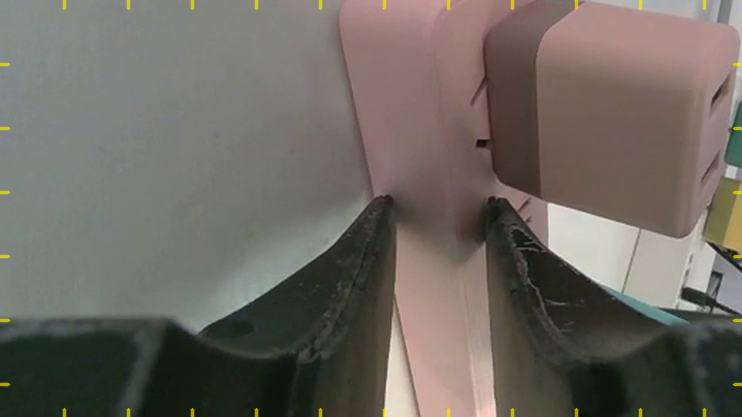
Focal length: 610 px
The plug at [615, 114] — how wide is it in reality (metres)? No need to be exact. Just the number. 0.05
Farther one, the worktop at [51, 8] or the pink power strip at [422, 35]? pink power strip
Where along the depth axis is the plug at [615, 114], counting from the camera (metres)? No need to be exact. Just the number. 0.12
